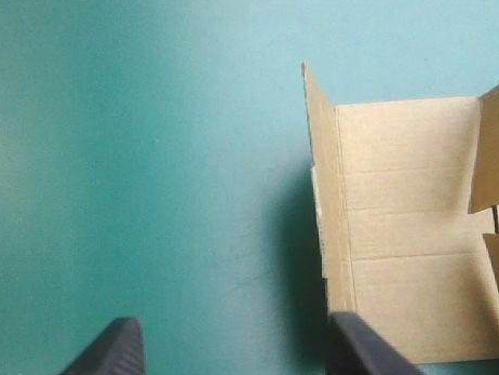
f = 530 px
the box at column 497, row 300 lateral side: Right.
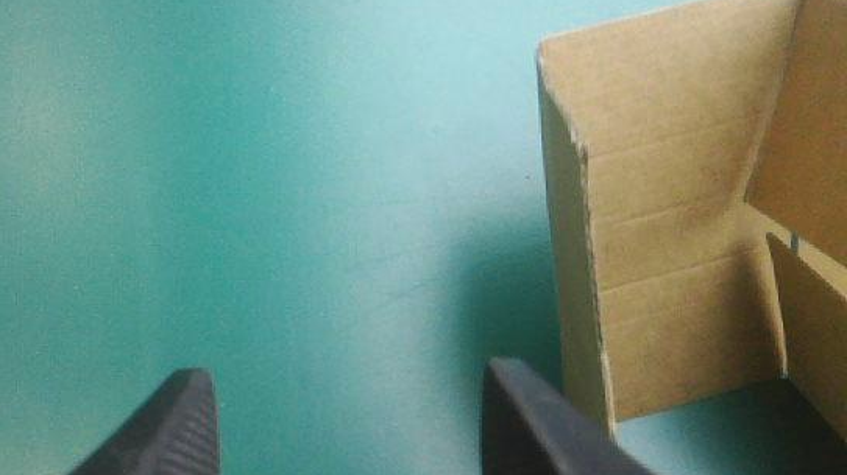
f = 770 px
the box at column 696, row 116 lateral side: Right.
